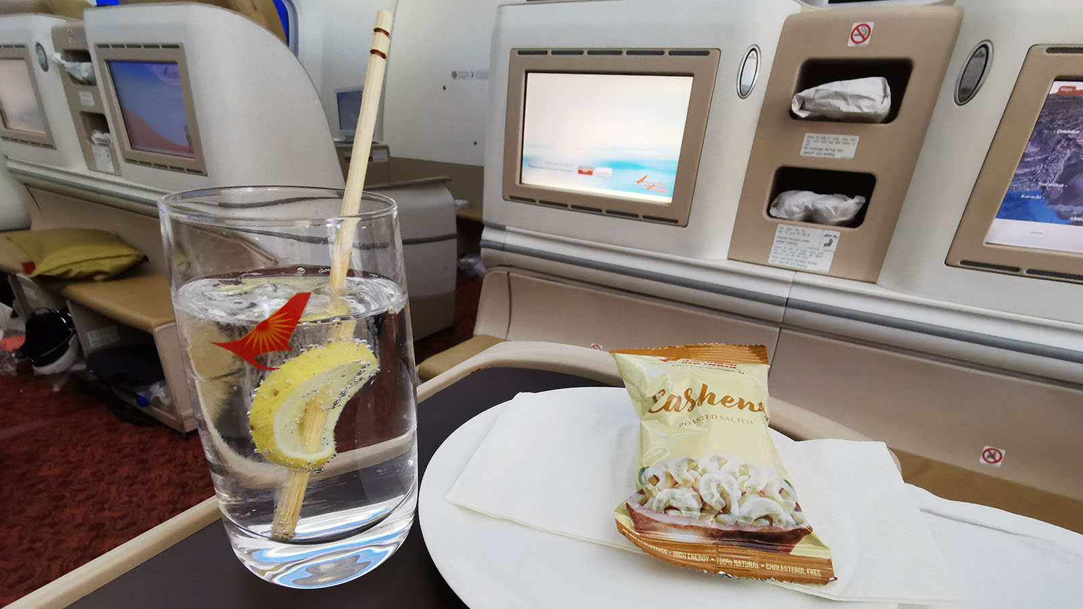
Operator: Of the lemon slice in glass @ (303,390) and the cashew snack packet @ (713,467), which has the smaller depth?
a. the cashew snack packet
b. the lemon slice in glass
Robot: b
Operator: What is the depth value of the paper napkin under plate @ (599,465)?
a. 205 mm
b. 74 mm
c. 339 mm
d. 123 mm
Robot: a
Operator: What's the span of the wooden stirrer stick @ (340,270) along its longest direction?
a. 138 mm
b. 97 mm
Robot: a
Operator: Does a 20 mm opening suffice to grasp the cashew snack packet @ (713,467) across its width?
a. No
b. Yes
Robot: a
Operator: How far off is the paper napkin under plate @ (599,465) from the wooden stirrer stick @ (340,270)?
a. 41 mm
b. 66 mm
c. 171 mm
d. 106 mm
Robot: d
